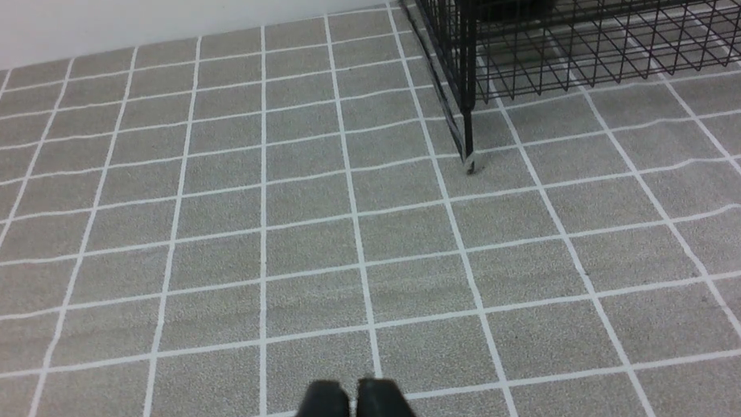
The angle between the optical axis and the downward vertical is 51°.
